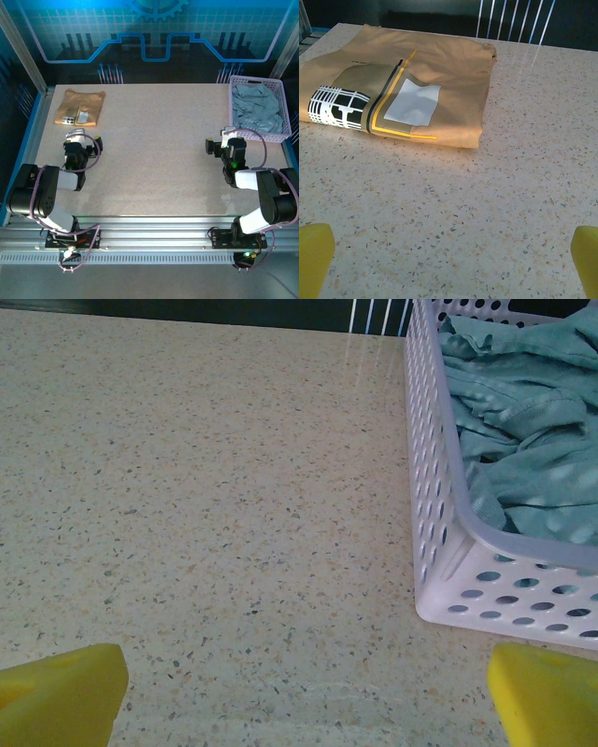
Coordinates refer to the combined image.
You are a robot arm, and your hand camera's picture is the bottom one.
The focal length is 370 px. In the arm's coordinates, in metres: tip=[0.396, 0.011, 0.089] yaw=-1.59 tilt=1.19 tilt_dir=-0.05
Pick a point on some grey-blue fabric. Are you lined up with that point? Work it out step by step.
Grey-blue fabric: pixel (523, 420)
Going straight down, the gripper lands at: (291, 734)
Offset right in the picture ~ 0.154 m
Offset up in the picture ~ 0.186 m
Picture right, in the arm's axes = (cos(yaw), sin(yaw)) = (cos(-1.59), sin(-1.59)) = (-0.019, -1.000)
Picture up, in the arm's axes = (-sin(yaw), cos(yaw)) = (1.000, -0.019)
Move = offset right * picture right + offset up * picture up = 0.154 * (-0.019, -1.000) + 0.186 * (1.000, -0.019) = (0.183, -0.158) m
Target = tip + move = (0.396, 0.011) + (0.183, -0.158) = (0.579, -0.147) m
Distance to move = sqrt(0.183**2 + (-0.158)**2) = 0.242 m
Lined up (within 0.02 m)? 0.242 >= 0.02, so no
